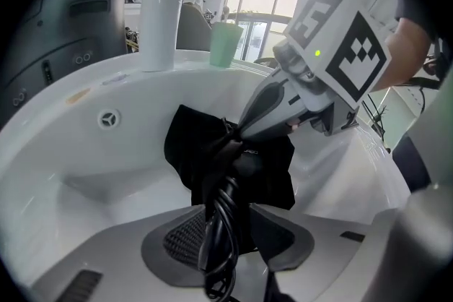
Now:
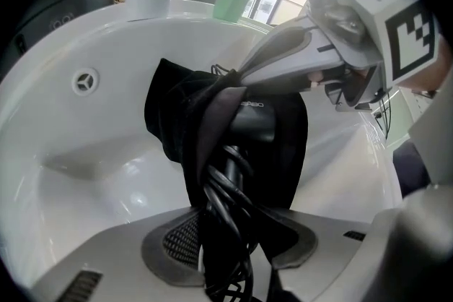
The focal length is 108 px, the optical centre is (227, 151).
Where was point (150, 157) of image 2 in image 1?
[162, 184]
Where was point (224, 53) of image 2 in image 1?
[223, 95]
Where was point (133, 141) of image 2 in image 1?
[148, 170]
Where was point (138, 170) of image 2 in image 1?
[151, 196]
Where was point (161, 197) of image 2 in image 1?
hidden
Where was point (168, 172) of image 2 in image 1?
[179, 198]
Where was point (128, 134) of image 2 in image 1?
[144, 163]
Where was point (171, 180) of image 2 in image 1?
[181, 205]
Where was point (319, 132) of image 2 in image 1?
[317, 150]
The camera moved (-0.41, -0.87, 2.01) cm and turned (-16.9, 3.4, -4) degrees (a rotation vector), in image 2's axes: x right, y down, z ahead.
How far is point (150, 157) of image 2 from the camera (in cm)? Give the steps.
In image 1: (162, 184)
Lens distortion: too large to triangulate
Depth ≈ 14.0 cm
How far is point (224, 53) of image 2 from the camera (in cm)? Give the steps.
In image 1: (223, 95)
Lens distortion: too large to triangulate
Depth ≈ 15.5 cm
